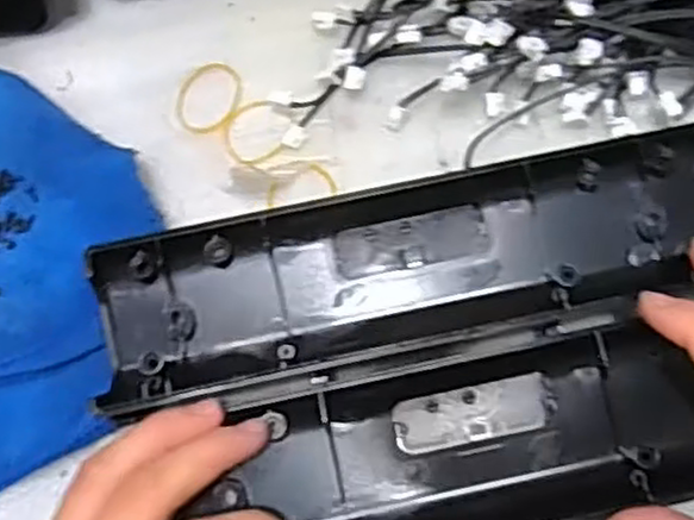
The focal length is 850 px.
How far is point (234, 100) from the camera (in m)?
0.365
